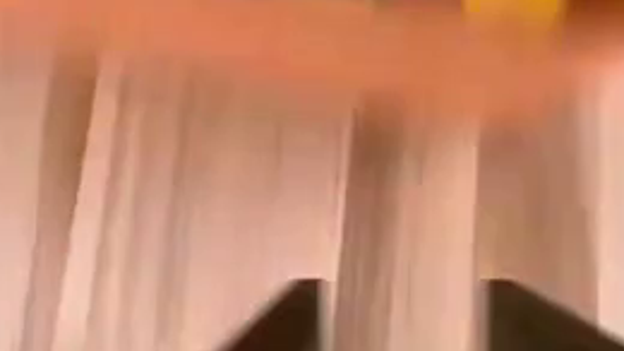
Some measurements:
Where along the depth axis is the spot at 476,325, counting from the camera, in cm? Reply in plain English.
The spot at 476,325 sits about 25.4cm away.
From this vantage point, how far off is the spot at 157,176, in cm? Reply in plain English.
It's 26.1cm away.
How much distance separates the camera from the spot at 78,335, in cm? Reply in plain English.
24.8cm.
Please report the distance between the lens and the spot at 481,287. Measure in cm. Reply in plain English.
Maybe 25.7cm.
